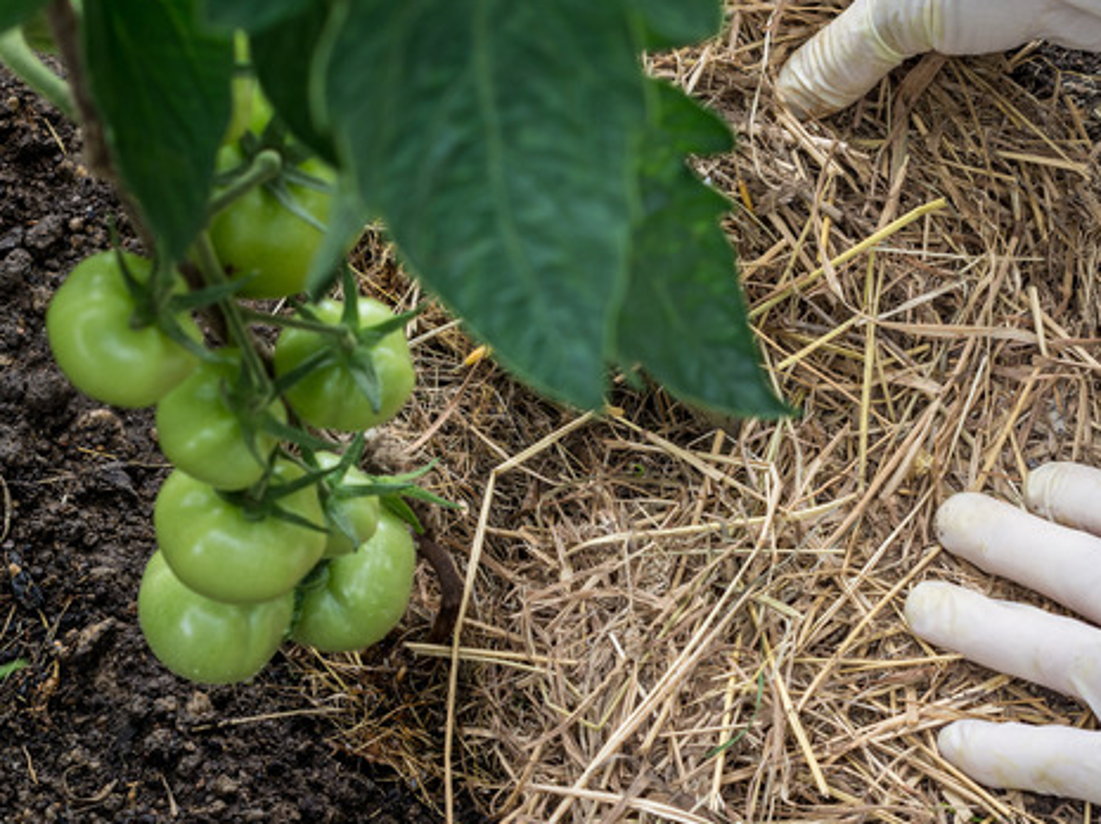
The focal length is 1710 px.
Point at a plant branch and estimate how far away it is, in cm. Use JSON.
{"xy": [88, 110], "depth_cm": 47.0}
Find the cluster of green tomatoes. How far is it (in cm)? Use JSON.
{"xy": [252, 422], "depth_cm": 54.8}
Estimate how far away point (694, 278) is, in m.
0.469
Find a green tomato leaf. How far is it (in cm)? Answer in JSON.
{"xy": [159, 76], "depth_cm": 45.5}
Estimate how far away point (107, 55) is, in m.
0.449
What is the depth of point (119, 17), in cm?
45.4
